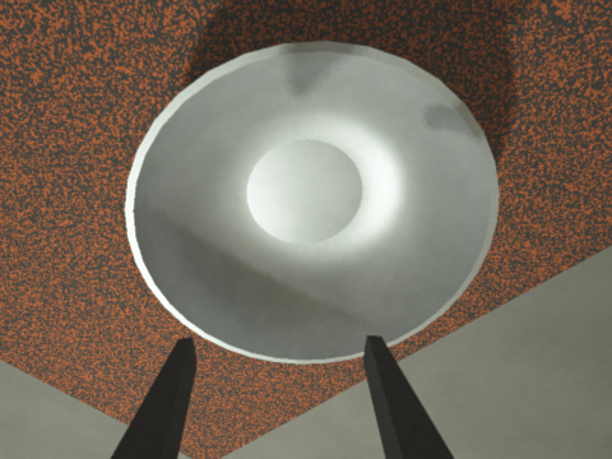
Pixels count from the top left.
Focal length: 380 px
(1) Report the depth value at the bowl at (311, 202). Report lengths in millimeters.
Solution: 201
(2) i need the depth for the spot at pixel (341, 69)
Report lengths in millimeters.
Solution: 146
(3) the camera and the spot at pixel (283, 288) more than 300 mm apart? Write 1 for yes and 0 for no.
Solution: 0
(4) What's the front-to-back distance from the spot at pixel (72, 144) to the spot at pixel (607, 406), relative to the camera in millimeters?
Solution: 134
